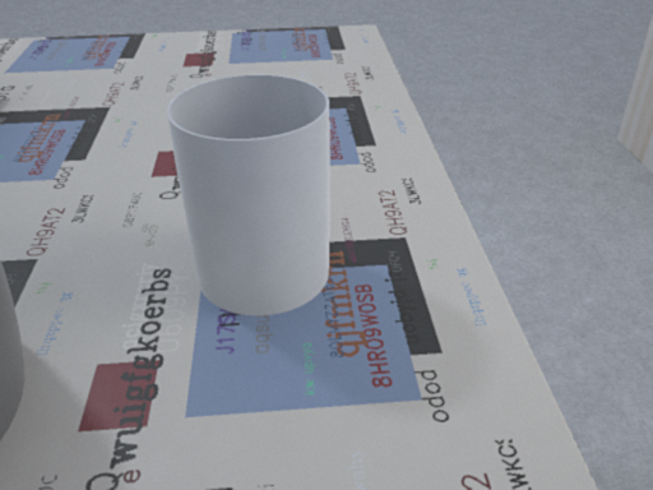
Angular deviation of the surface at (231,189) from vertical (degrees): 0
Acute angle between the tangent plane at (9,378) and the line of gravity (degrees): 8
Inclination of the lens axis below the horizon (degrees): 36
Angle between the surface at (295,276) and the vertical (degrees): 1
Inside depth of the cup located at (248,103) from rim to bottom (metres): 0.117
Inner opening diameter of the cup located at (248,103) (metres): 0.087
